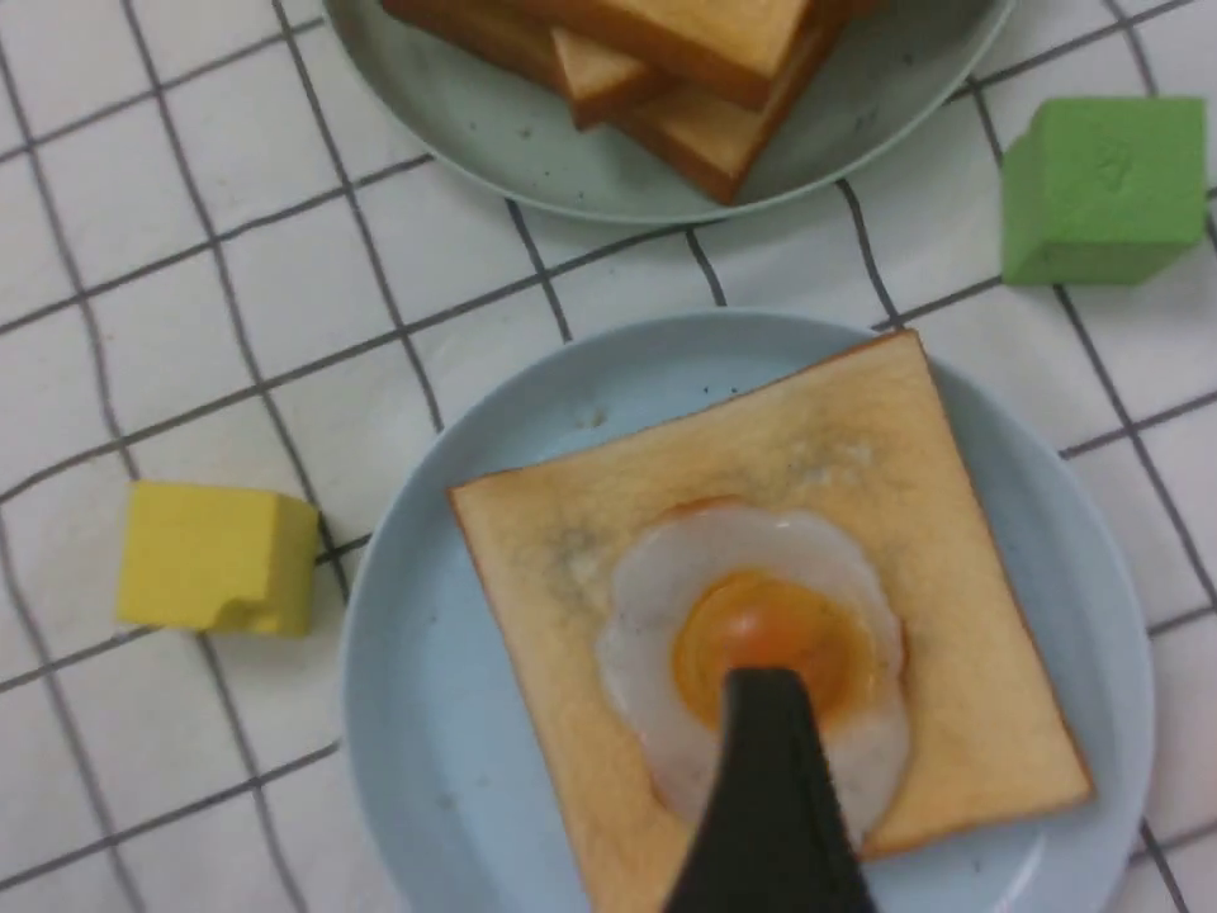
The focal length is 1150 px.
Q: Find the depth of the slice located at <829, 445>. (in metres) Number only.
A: 0.258
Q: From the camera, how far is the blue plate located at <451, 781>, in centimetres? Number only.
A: 28.4
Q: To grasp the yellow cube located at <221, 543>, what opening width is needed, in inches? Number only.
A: 1.7
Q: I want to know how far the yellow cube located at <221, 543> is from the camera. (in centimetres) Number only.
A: 26.5
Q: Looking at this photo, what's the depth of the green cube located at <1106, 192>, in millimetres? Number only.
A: 252
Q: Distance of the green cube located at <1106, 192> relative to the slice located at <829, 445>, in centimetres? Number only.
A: 8.1
